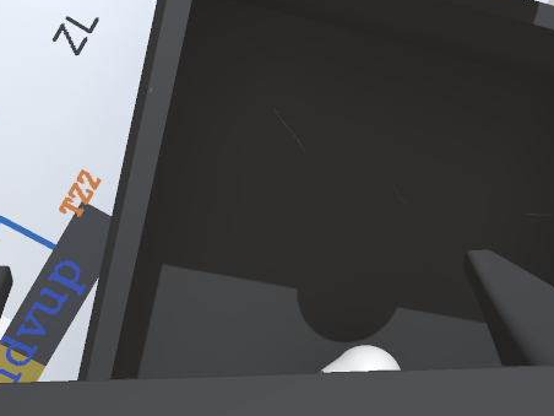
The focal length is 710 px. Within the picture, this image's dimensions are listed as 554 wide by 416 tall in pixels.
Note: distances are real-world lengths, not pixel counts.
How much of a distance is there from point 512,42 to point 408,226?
78mm

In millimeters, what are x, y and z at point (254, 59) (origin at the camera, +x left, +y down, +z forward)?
(7, -46, 218)

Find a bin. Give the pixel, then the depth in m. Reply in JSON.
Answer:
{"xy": [351, 161], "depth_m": 0.231}

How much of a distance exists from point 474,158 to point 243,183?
0.08 meters

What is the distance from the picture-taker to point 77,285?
0.737 feet

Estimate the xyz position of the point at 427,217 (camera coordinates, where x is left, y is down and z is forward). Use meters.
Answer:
(-0.050, 0.003, 0.240)

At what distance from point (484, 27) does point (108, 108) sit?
0.11 m

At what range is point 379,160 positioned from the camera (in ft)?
0.76

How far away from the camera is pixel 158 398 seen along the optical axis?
78 millimetres

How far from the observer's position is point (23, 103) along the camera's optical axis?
0.21 metres

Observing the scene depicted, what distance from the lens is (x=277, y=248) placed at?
231 mm

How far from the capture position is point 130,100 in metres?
0.22

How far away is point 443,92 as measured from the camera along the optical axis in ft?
0.77

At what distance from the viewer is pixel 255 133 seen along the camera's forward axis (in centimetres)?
22.3

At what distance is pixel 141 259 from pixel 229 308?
1.30 inches
